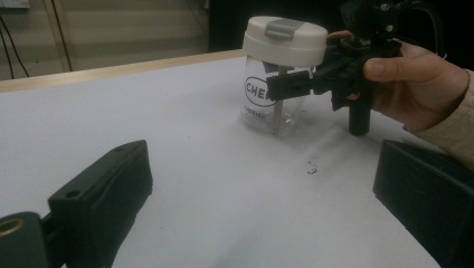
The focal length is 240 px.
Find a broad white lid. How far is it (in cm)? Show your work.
Pixel: (285, 41)
Opposite edges: (245, 35), (325, 49)
Size in the image = sqrt((325 - 245)^2 + (49 - 35)^2) = 81 px
True size: about 7.5 cm
Distance = focal length * true size / size in the image = 240 * 7.5 / 81 = 22.2 cm
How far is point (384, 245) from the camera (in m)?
0.175
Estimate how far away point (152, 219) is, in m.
0.170
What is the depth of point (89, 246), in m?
0.058
